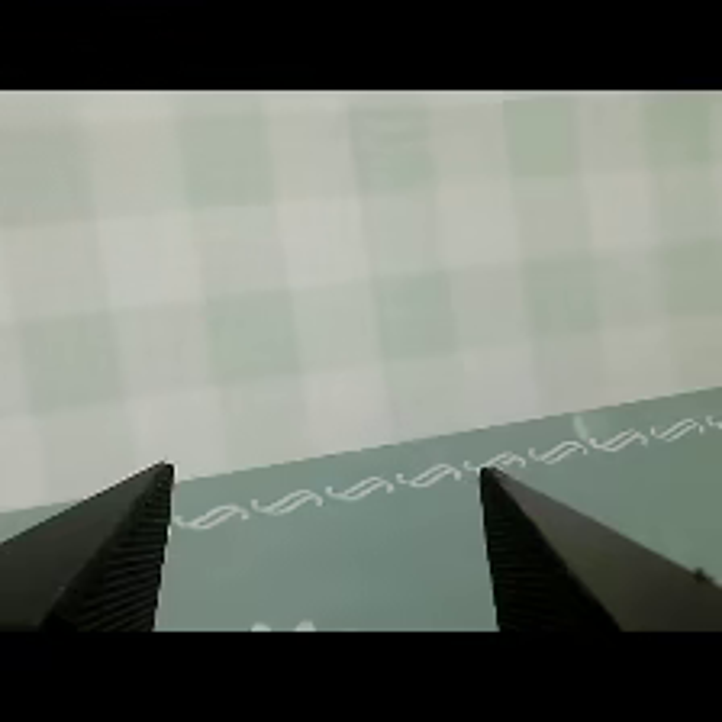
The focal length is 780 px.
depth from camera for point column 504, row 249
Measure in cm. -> I'd estimate 37.5 cm.
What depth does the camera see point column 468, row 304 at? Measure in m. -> 0.371 m.
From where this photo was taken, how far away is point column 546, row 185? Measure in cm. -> 38.0 cm.
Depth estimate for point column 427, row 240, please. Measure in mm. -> Estimated at 365 mm.
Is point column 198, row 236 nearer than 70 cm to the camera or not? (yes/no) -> yes
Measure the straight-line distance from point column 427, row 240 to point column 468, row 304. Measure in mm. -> Looks like 37 mm.
